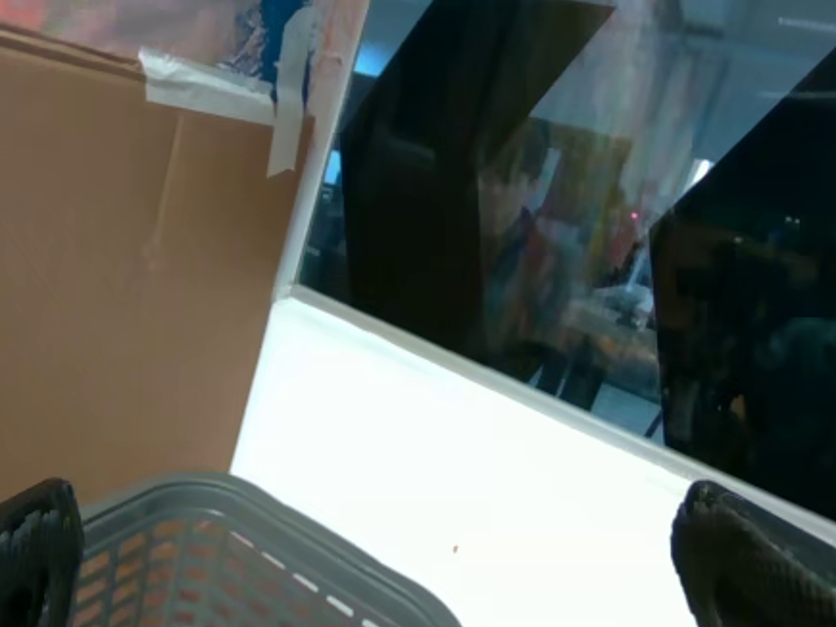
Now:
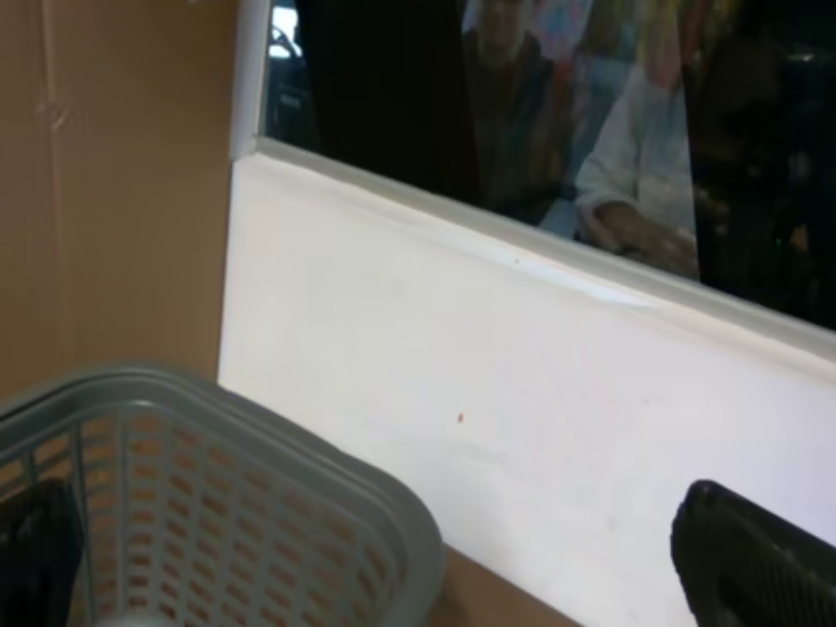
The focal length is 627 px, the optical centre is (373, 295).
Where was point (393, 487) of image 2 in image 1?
[425, 596]
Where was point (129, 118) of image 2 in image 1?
[201, 264]
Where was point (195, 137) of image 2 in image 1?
[245, 281]
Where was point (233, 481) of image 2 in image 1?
[281, 585]
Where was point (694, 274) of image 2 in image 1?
[653, 433]
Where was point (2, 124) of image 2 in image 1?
[113, 265]
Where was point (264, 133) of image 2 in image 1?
[299, 281]
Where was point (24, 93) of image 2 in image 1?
[133, 242]
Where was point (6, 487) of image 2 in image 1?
[93, 577]
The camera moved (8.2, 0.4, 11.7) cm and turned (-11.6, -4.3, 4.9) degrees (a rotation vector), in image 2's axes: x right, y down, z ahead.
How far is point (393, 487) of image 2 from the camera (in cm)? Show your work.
Same point in image 1: (425, 596)
Lens distortion: small
Corrected for the turn = (425, 596) rotated by (11.6, 4.3, -4.9) degrees = (486, 447)
Parallax in x = 486 - 393 = 93 px
Pixels from centre = 486 - 373 = 113 px
Depth = (focal length × move right - pixels from centre × move ahead) / parallax = (627 × 8.2 - 113 × 11.7) / 93 = (5141.4 - 1322.1) / 93 = 3819.3 / 93 = 41.1 cm
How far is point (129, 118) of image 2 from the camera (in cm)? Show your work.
Same point in image 1: (201, 264)
Lens distortion: small
Corrected for the turn = (201, 264) rotated by (11.6, 4.3, -4.9) degrees = (239, 149)
Parallax in x = 239 - 129 = 110 px
Pixels from centre = 239 - 373 = -134 px
Depth = (focal length × move right - pixels from centre × move ahead) / parallax = (627 × 8.2 - (-134) × 11.7) / 110 = (5141.4 - (-1567.8)) / 110 = 6709.2 / 110 = 61.0 cm
